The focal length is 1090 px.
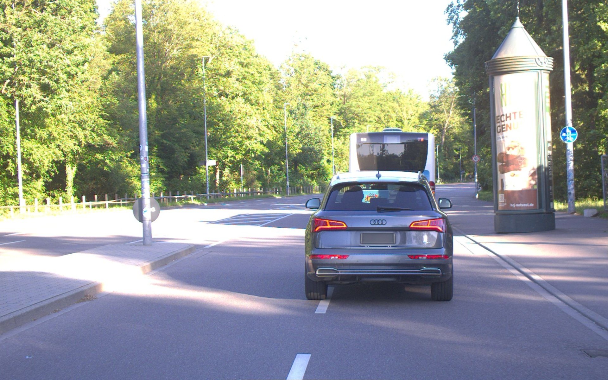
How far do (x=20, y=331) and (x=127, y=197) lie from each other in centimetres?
6511

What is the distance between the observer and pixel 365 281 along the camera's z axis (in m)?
12.5

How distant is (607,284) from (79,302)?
294 inches

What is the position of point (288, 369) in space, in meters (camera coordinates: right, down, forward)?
(-0.11, 1.54, 9.18)

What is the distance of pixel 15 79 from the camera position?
50.6m

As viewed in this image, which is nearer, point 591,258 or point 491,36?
point 591,258

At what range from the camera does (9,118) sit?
58955 millimetres

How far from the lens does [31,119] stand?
204ft

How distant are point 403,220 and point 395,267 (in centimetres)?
54

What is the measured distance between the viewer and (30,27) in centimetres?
5694

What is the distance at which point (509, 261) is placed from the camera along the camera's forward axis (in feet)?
66.4

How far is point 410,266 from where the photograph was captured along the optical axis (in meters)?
12.5

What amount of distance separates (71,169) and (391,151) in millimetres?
47600

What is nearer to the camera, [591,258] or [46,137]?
[591,258]

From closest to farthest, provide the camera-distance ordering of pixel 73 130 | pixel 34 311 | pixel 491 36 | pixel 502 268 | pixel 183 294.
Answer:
pixel 34 311
pixel 183 294
pixel 502 268
pixel 491 36
pixel 73 130

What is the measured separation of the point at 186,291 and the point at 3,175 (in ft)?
166

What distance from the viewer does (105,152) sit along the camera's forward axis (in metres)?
71.4

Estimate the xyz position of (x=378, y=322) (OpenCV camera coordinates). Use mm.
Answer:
(860, 1529, 12202)

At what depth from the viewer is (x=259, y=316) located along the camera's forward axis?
12736 mm

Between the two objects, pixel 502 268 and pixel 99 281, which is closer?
pixel 99 281

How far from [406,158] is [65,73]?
26.2 metres

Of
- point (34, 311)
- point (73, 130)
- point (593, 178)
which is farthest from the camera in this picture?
point (73, 130)

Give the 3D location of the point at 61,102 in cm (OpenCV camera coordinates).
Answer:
(-1350, -466, 6099)
